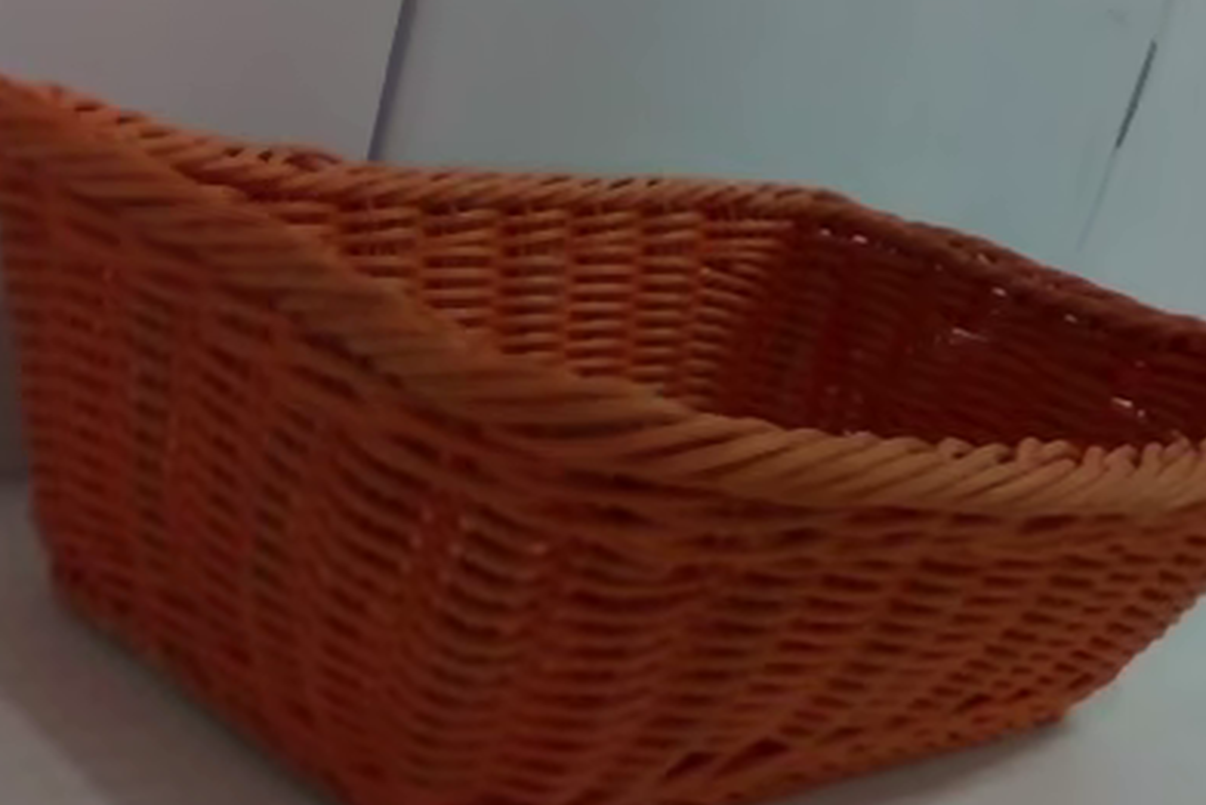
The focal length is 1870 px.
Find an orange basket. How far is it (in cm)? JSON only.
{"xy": [612, 547], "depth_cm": 30.0}
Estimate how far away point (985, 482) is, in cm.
33.4
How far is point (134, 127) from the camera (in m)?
0.427
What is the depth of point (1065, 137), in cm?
80.8
